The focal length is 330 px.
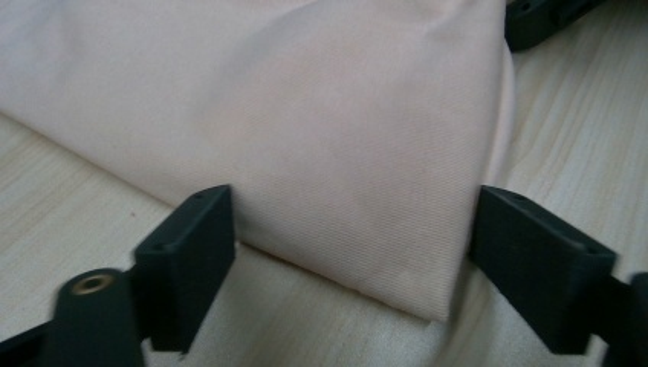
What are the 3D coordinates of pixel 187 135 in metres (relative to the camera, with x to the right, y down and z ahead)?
(-0.050, -0.018, 0.121)

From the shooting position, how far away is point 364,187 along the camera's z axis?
3.57 inches

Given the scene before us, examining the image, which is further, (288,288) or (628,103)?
(628,103)

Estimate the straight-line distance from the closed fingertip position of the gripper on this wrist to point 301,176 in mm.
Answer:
27

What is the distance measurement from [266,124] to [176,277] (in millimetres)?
56

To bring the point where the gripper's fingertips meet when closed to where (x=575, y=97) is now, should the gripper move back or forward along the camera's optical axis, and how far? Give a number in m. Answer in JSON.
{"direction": "forward", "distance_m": 0.024}

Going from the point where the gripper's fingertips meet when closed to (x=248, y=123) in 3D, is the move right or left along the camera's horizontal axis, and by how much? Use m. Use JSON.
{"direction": "left", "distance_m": 0.033}

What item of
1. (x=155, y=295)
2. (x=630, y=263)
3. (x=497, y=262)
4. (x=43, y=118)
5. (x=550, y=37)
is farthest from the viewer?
(x=550, y=37)

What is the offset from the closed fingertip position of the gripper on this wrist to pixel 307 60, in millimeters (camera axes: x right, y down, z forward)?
(-15, -51, 3)

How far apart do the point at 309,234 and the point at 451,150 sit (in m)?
0.05

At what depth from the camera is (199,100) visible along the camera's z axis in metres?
0.12

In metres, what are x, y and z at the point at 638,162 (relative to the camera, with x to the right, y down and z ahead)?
(0.116, -0.008, 0.121)

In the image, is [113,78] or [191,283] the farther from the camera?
[113,78]

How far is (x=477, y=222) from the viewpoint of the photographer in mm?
90

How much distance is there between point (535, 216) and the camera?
0.233 feet

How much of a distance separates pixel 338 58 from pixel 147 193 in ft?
0.27

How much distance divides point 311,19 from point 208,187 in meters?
0.08

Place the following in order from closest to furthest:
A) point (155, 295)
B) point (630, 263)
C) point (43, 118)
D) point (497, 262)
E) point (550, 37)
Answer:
point (155, 295), point (497, 262), point (630, 263), point (43, 118), point (550, 37)

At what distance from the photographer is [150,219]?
0.11m

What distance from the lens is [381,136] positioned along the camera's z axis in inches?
3.79

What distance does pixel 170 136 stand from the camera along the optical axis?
122mm

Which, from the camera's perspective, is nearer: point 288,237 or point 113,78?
point 288,237

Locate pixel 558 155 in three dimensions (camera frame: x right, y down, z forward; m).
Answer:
(0.087, -0.011, 0.123)

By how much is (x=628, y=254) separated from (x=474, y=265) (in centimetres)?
5.7

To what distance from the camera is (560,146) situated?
125 mm

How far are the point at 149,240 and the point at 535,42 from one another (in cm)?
16.6

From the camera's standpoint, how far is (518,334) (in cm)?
9.3
